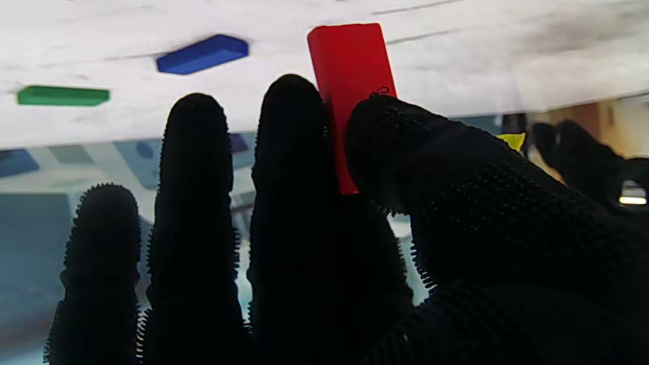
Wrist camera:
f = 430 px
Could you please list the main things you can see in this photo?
Black gloved fingers, coloured blocks, a pale surface
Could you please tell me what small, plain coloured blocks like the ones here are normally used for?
They are normally used as toys for stacking, building or lining up in rows to topple.
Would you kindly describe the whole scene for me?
A black hand with textured, bumpy fingers fills much of the view and holds a block between the thumb and a finger. Other coloured blocks lie on a whitish surface with thin grey streaks. The background is blurry, with another dark shape at the right edge.
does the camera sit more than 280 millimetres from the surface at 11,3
nope
